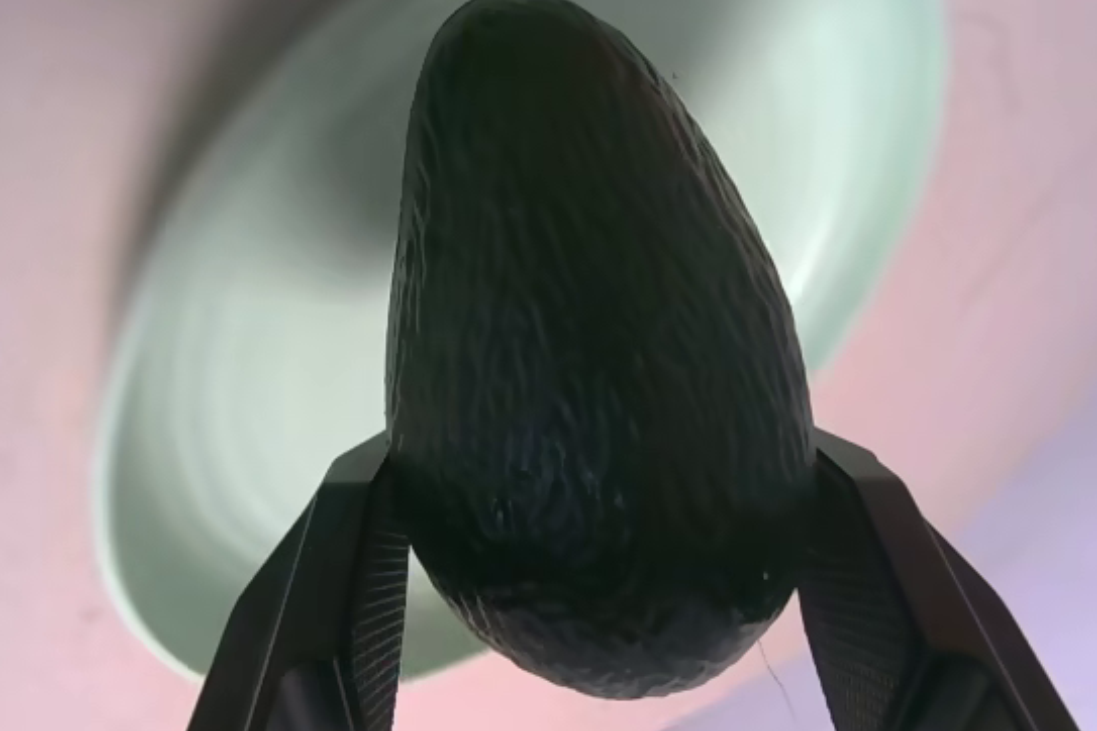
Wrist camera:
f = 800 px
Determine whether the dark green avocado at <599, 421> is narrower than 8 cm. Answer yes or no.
Yes
